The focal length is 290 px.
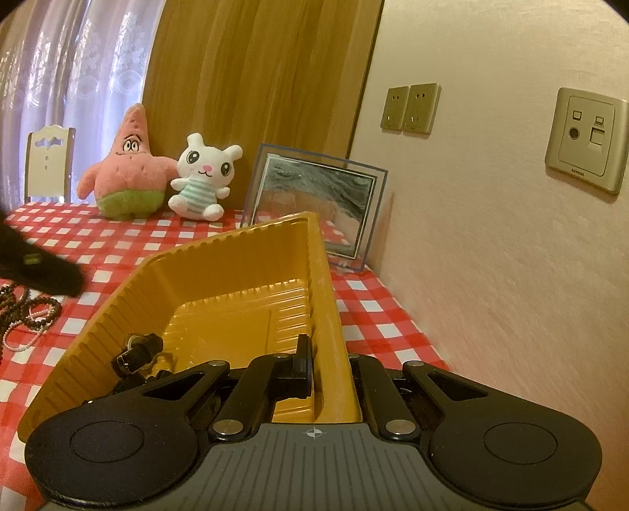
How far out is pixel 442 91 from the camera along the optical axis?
0.335m

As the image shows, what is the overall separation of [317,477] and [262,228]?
0.815 feet

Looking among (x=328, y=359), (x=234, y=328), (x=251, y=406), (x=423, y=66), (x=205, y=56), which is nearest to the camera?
(x=251, y=406)

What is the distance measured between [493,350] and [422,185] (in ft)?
0.821

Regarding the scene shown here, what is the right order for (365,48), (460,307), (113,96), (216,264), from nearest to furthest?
(216,264)
(460,307)
(365,48)
(113,96)

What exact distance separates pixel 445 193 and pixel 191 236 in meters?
0.417

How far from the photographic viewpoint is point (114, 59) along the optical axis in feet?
2.937

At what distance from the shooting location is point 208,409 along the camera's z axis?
0.068m

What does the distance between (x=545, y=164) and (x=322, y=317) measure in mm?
248

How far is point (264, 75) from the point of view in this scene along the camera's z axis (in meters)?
0.523

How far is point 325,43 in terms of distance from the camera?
50.9 centimetres

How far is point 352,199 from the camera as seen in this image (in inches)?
17.85

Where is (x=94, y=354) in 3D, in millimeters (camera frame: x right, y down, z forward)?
(-158, 59, 161)

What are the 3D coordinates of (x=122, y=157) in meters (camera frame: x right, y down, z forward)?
(-0.371, -0.222, 0.449)

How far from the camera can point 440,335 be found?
334 mm

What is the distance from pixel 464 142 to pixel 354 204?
20.2cm

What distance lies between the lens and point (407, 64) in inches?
16.39

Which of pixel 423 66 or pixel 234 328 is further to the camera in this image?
pixel 423 66

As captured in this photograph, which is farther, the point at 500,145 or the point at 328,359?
the point at 500,145

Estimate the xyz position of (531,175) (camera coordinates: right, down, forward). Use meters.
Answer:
(0.205, -0.092, 0.212)

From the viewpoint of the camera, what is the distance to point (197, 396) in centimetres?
6.7

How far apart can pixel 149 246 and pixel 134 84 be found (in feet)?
4.046

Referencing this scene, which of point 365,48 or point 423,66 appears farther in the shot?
point 365,48
